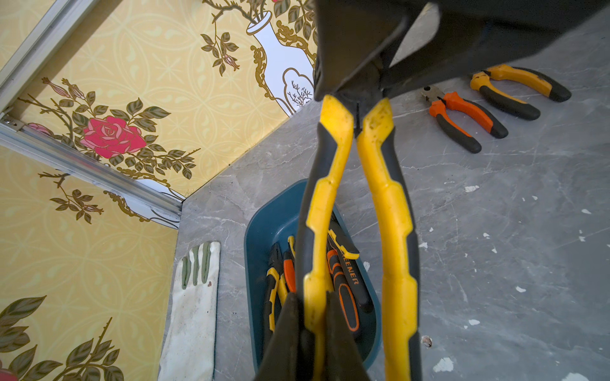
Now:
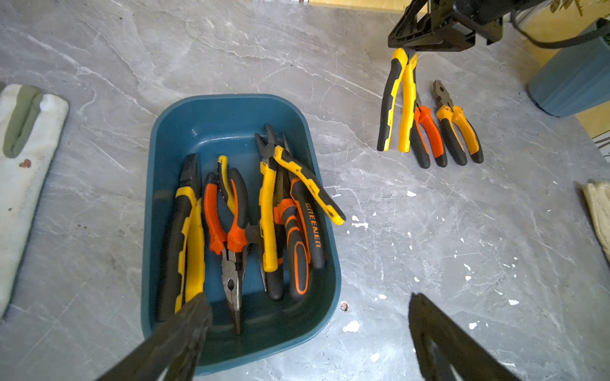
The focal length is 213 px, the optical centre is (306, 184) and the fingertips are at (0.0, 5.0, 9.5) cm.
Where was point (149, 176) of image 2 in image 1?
[246, 269]
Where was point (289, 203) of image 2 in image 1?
[331, 253]
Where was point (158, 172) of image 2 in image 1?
[252, 265]
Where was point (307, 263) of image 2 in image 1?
[353, 301]
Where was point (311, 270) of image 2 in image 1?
[358, 307]
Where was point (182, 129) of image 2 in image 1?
[262, 230]
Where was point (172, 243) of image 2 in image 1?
[265, 310]
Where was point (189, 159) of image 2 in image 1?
[272, 248]
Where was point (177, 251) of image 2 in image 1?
[267, 315]
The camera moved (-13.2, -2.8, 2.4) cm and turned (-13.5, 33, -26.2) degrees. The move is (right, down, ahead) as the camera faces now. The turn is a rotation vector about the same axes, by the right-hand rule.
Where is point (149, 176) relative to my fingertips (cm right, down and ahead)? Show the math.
Same point in image 1: (246, 269)
Lens distortion: small
Corrected for the turn = (246, 269) rotated by (13.5, -33, 26.2) degrees = (38, 157)
Shift in x = 38 − 149 = -111 px
Pixels from centre = 38 − 306 = -268 px
Depth = (focal length × move right − pixels from centre × move ahead) ÷ shift = (213 × (-13.2) − (-268) × 2.4) ÷ (-111) = (-2811.6 − (-643.2)) ÷ (-111) = -2168.4 ÷ (-111) = 19.5 cm
Right of the camera = (x − centre x) × depth ÷ focal length = (149 − 306) × 19.5 ÷ 213 = -14.4 cm
Down from the camera = (y − centre y) × depth ÷ focal length = (176 − 184) × 19.5 ÷ 213 = -0.7 cm
From the fingertips = (right, down, depth) − fingertips = (-14.4, -0.7, 19.5) − (0.0, 5.0, 9.5) = (-14.4, -5.7, 10.0) cm
Is that point where the fingertips would close? no
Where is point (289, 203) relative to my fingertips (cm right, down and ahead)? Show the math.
Same point in image 1: (331, 253)
Lens distortion: small
Corrected for the turn = (331, 253) rotated by (13.5, -33, 26.2) degrees = (181, 181)
Shift in x = 181 − 289 = -108 px
Pixels from centre = 181 − 306 = -125 px
Depth = (focal length × move right − pixels from centre × move ahead) ÷ shift = (213 × (-13.2) − (-125) × 2.4) ÷ (-108) = (-2811.6 − (-300)) ÷ (-108) = -2511.6 ÷ (-108) = 23.3 cm
Right of the camera = (x − centre x) × depth ÷ focal length = (289 − 306) × 23.3 ÷ 213 = -1.9 cm
Down from the camera = (y − centre y) × depth ÷ focal length = (203 − 184) × 23.3 ÷ 213 = 2.1 cm
From the fingertips = (right, down, depth) − fingertips = (-1.9, 2.1, 23.3) − (0.0, 5.0, 9.5) = (-1.9, -2.9, 13.8) cm
Is that point where the fingertips would close? no
